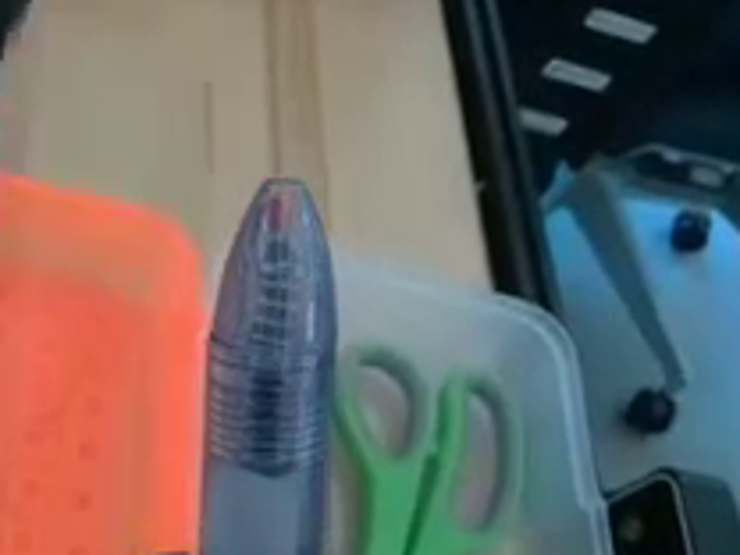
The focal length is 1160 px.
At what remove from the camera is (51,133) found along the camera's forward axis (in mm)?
411

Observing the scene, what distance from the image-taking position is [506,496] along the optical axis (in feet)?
1.31

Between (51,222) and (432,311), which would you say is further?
(432,311)

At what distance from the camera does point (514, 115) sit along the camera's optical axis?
21.49 inches

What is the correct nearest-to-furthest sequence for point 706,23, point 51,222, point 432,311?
point 51,222 → point 432,311 → point 706,23

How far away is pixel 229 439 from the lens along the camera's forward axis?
9.5cm

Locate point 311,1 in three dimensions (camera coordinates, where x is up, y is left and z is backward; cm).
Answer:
(11.9, 2.9, -52.7)

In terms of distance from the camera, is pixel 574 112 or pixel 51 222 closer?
pixel 51 222

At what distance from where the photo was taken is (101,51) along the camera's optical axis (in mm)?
448

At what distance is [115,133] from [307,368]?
1.145 ft

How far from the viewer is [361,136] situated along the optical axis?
0.49 m

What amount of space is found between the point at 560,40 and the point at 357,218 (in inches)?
13.70

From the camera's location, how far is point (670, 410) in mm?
1721

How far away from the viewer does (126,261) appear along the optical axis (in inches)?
14.94

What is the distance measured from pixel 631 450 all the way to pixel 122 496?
4.675 feet

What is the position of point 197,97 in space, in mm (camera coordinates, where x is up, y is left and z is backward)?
(70, 69, -457)

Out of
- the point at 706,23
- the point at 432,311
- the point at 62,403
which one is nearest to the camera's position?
the point at 62,403

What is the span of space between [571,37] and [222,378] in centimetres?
70.3

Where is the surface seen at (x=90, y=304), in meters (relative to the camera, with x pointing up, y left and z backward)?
(-0.008, 0.092, -0.372)

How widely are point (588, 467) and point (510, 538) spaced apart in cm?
3.5

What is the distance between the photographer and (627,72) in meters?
0.80

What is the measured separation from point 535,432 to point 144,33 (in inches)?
8.53

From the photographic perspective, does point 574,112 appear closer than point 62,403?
No
